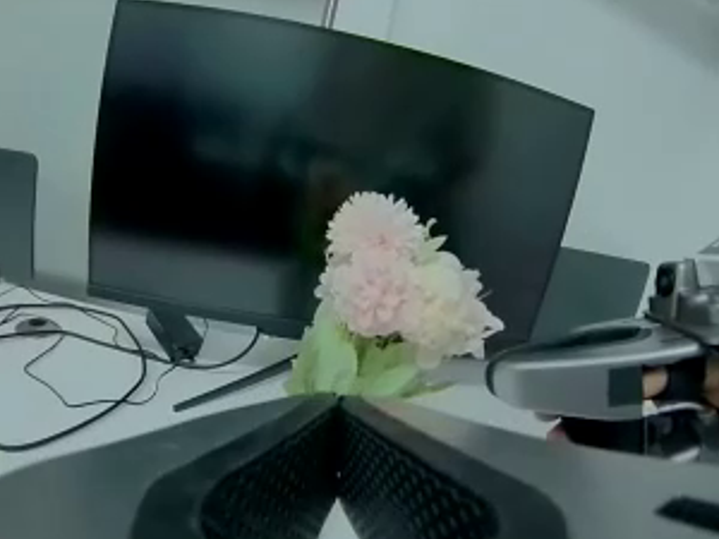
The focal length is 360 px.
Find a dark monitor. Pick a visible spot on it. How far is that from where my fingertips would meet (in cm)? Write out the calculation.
Where the fingertips would meet: at (359, 391), depth ≈ 11.0 cm
Dark monitor: at (236, 125), depth ≈ 37.0 cm
Forward = object depth - fingertip depth = 37.0 - 11.0 = 26.0 cm
Right of the fingertips ≈ -11.2 cm
Down from the fingertips ≈ -16.0 cm
Straight-line distance = √(forward² + right² + down²) = √(26.0² + (-11.2)² + (-16.0)²) = 32.5 cm
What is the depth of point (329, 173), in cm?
39.1
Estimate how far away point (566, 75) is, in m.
0.61
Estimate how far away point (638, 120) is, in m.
0.64
